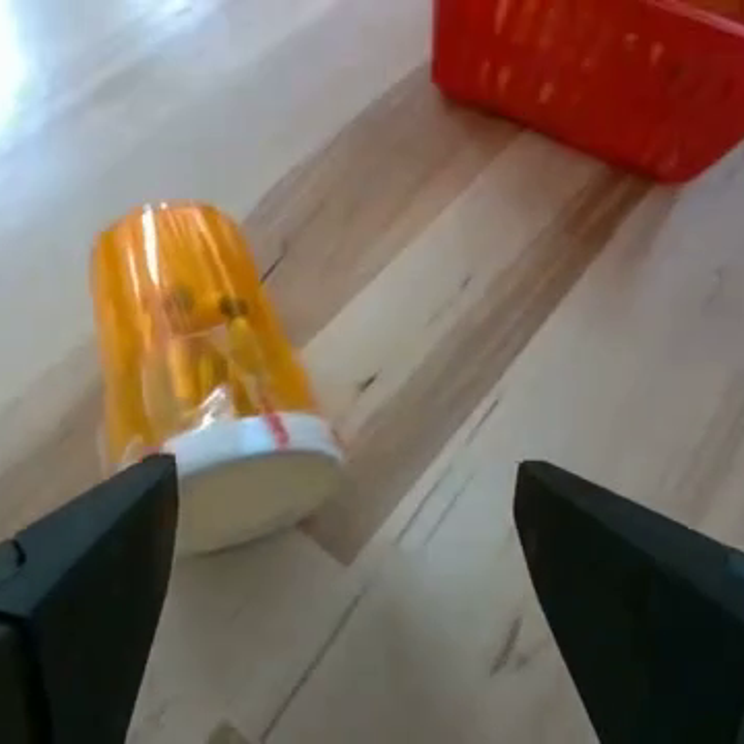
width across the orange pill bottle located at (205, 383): 4.0 cm
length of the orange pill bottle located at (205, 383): 7.6 cm
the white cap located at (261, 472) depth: 12.5 cm
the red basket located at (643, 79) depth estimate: 18.3 cm
